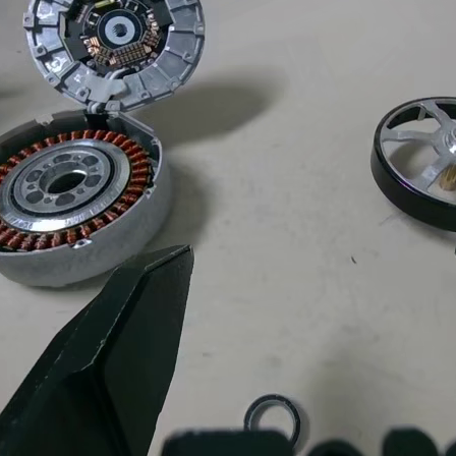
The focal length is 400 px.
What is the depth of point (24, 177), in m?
0.183
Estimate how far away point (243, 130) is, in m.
0.243
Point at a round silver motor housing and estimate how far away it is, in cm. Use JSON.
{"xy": [70, 263], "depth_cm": 16.1}
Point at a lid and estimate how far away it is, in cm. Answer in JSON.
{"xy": [115, 34], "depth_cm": 21.3}
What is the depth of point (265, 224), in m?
0.201
